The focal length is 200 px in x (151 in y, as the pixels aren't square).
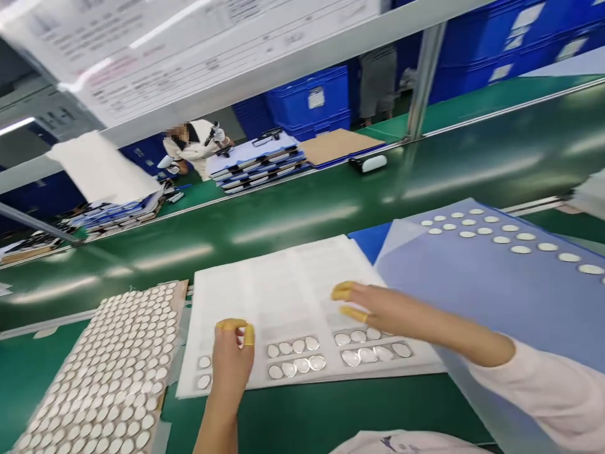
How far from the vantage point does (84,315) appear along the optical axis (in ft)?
1.90

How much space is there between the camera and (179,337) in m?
0.48

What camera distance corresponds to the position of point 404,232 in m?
0.58

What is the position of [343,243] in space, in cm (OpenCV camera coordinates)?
(10.9, 6.0, 59.3)

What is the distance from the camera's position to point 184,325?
0.50 metres

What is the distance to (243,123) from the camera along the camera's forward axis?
11.487 ft

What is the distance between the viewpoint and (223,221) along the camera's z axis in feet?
4.46

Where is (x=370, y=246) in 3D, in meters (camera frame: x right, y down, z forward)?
(0.178, 0.071, 0.591)

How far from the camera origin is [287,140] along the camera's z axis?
101.7 cm

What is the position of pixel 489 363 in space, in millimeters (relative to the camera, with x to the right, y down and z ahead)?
(187, 187, 249)

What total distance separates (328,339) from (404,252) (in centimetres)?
30.9

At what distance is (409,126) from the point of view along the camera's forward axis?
3.298ft

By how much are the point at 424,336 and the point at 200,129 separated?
1490mm

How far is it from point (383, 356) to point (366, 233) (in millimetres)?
387

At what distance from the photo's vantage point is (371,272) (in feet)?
1.67

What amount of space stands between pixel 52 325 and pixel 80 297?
0.59 m
